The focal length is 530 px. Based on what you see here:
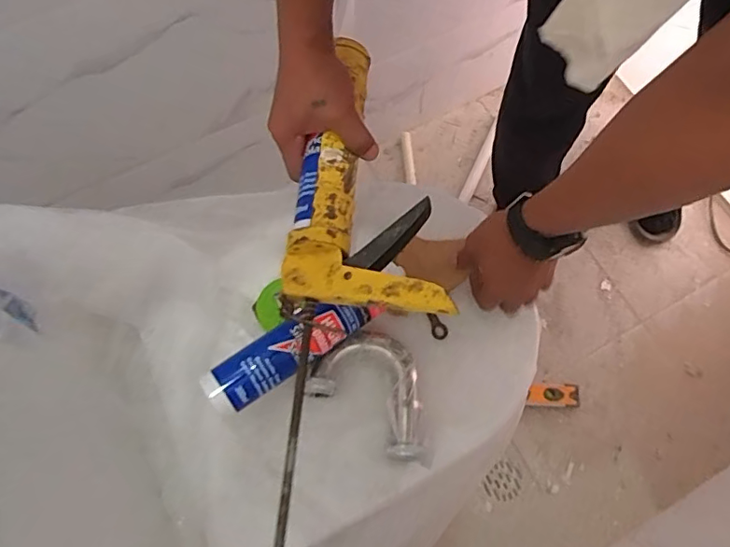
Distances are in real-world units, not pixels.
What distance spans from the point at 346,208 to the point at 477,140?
732 mm

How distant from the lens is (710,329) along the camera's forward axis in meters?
0.948

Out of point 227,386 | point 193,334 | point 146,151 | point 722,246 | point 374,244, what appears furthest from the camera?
point 722,246

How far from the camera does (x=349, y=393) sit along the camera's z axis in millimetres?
570

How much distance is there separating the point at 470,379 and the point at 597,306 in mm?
536

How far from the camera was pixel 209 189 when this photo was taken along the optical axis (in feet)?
3.141

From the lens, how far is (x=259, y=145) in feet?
3.030

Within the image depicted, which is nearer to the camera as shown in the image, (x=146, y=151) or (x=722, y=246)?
(x=146, y=151)

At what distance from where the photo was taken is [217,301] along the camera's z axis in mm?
603

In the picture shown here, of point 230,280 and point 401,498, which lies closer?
point 401,498

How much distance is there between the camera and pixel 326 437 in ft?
1.832

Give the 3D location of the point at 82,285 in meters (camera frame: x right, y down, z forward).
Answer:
(-0.266, 0.009, 0.535)

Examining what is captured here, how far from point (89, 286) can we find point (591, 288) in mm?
839

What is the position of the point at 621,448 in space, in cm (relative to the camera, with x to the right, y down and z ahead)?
(44.5, 30.1, 91.2)

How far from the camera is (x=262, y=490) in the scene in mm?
545

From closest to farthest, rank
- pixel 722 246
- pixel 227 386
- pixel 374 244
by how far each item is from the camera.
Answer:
pixel 374 244
pixel 227 386
pixel 722 246

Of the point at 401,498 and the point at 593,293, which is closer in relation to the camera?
the point at 401,498

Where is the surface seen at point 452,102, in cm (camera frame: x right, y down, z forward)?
(19.0, -36.9, 111.2)

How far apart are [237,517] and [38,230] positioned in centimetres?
31.6

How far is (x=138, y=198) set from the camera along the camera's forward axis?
906mm

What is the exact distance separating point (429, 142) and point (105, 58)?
634 mm

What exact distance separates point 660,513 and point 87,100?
3.460ft

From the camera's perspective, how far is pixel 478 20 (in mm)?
920
